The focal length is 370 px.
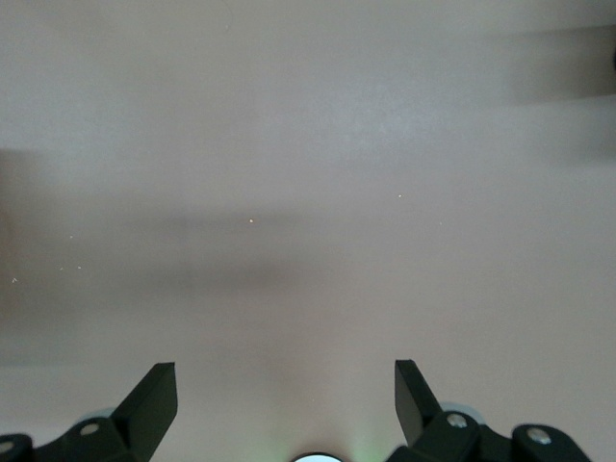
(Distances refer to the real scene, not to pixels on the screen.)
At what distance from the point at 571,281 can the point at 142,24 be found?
80.0 centimetres

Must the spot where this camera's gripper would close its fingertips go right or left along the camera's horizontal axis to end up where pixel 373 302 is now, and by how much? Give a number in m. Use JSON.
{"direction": "right", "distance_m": 0.119}

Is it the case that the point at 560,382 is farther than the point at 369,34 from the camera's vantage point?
Yes

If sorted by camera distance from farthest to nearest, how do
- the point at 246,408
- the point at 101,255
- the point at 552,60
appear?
the point at 246,408 > the point at 101,255 > the point at 552,60

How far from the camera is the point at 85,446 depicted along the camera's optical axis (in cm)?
9.7

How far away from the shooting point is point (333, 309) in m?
0.641

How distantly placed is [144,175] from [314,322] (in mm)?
375

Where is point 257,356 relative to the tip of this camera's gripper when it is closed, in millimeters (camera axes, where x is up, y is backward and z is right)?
(-161, -499, -83)

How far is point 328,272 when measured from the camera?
24.72 inches

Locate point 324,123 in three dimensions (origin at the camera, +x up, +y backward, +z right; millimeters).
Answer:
(170, -581, 23)

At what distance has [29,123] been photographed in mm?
594

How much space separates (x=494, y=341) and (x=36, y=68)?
0.873 meters

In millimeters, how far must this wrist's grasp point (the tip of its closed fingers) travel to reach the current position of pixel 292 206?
456

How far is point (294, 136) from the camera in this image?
0.586m

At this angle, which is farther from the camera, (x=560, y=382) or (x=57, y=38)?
(x=560, y=382)

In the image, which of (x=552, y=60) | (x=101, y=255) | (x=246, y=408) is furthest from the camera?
(x=246, y=408)

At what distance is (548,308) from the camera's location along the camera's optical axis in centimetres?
62.8

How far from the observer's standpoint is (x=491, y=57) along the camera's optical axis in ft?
1.818

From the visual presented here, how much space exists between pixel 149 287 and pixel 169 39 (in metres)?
0.402

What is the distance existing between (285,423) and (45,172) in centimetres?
60.3

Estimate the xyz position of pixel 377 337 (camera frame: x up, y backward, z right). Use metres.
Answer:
(-0.183, -0.648, 0.117)

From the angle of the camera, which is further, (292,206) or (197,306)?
(197,306)

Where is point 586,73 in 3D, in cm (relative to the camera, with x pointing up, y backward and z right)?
(23.9, -55.4, 41.4)

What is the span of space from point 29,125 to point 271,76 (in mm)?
400

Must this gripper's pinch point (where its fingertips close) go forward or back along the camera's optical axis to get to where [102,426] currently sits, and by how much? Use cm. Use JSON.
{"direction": "back", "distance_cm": 5.9}

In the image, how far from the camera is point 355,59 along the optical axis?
0.562 meters

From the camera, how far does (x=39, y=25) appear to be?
0.565 m
